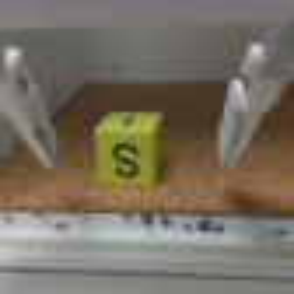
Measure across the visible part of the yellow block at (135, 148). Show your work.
Actual span ≈ 3.5 cm
Opposite edges: (99, 148), (159, 148)
Span in pixels = 159 − 99 = 60 px
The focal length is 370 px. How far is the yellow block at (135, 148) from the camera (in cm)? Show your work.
Distance from the camera = focal length × actual span ÷ span in pixels = 370 × 3.5 ÷ 60 = 21.6 cm
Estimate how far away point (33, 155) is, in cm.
26.7
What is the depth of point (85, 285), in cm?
16.7
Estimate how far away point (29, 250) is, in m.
0.190
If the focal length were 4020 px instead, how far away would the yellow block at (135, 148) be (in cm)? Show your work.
Distance from the camera = focal length × actual span ÷ span in pixels = 4020 × 3.5 ÷ 60 = 234.5 cm
